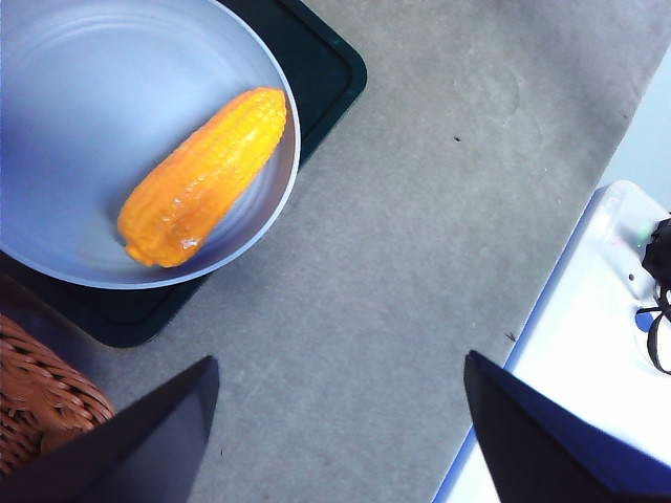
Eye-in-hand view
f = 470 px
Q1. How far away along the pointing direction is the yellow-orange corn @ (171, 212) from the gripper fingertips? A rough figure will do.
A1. 15 centimeters.

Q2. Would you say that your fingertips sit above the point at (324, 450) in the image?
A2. Yes.

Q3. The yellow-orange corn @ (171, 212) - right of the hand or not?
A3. No.

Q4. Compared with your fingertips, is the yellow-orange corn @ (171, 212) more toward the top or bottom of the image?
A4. Top.

